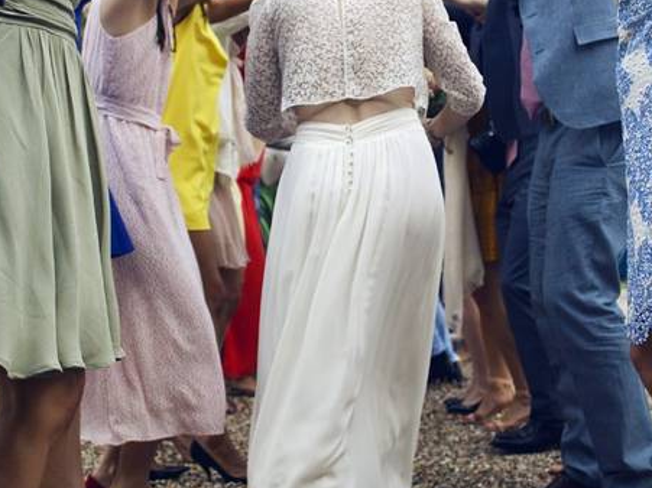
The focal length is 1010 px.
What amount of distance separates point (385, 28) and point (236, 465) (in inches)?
79.9

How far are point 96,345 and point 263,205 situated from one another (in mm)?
5458

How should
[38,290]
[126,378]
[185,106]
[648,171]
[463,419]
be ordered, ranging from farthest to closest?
[463,419] > [185,106] > [126,378] > [648,171] > [38,290]

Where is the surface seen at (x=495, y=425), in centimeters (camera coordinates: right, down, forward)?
(96, 102, 575)

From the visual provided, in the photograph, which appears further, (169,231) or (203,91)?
(203,91)

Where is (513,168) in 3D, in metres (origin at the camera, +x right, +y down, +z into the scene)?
(0.95, -0.38, 5.03)

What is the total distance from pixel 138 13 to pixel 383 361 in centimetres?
154

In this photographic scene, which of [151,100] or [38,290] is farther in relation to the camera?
[151,100]

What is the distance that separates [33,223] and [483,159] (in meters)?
4.02

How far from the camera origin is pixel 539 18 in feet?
12.5

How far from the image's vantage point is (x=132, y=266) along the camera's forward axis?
3.60 meters

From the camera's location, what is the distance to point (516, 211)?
5002mm

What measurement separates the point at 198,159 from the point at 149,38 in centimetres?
105

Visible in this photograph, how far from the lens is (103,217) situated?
2508mm

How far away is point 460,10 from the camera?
5.70 metres

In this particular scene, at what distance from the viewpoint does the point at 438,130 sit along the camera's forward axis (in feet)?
13.7

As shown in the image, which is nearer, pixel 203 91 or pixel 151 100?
pixel 151 100

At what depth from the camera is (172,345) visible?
3.63 metres

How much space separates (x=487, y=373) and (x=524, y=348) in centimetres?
105

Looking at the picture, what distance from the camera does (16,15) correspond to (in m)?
2.40

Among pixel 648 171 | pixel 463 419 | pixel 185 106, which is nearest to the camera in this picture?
pixel 648 171

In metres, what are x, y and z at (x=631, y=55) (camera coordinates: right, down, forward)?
(0.87, -0.53, 2.79)

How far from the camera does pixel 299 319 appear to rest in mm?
3082
